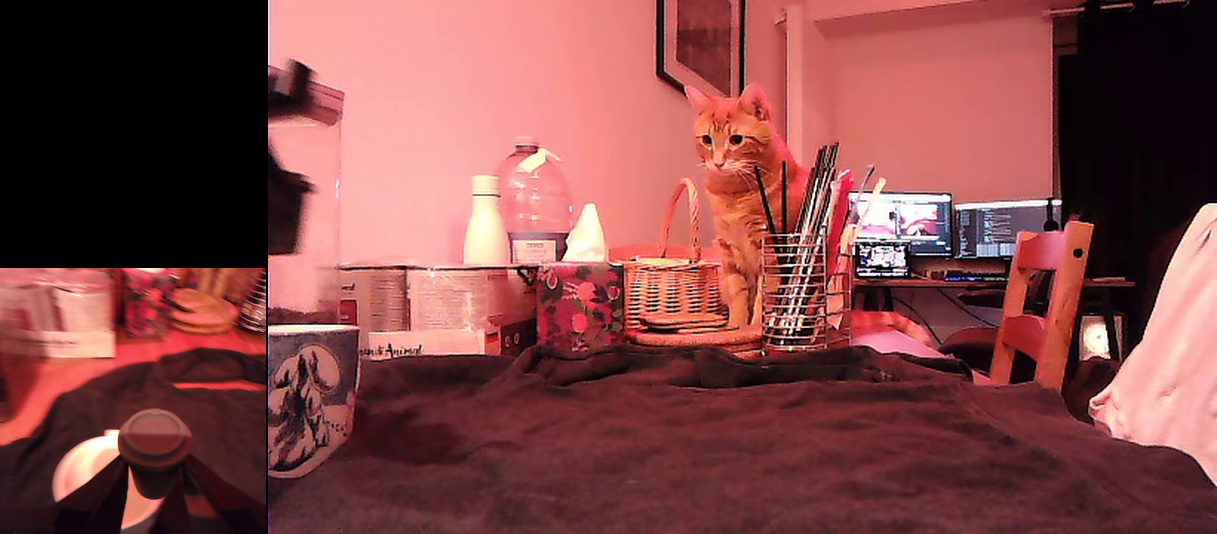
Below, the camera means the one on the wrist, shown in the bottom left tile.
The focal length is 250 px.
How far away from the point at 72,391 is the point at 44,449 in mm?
92

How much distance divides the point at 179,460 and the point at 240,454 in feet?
0.806

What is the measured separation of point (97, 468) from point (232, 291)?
2.164 ft

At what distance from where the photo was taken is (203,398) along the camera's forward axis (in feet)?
1.262

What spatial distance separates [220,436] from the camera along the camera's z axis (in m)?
0.329

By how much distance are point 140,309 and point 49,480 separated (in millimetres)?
359

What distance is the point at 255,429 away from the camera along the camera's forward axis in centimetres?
33.9

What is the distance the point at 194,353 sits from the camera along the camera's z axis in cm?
43.5

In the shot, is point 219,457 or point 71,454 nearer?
point 71,454

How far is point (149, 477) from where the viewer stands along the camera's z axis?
101mm

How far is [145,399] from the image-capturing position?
37.1 cm

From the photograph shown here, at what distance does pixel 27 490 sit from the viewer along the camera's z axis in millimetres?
254

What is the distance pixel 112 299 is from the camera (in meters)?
0.426

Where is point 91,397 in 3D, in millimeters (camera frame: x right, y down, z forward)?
(-56, -5, 338)

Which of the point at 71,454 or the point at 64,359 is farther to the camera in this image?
the point at 64,359

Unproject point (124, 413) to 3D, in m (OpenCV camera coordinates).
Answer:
(-0.011, 0.017, 0.347)

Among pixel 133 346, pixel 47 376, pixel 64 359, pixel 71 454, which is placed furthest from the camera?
pixel 133 346

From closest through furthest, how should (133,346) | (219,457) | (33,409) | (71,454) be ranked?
1. (71,454)
2. (219,457)
3. (33,409)
4. (133,346)

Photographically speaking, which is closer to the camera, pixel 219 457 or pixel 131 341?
pixel 219 457

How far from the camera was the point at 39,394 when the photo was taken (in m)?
0.387

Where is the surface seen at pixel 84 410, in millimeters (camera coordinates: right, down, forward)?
(-63, 13, 330)

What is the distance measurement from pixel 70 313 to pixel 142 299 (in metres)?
0.143

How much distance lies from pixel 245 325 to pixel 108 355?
330mm
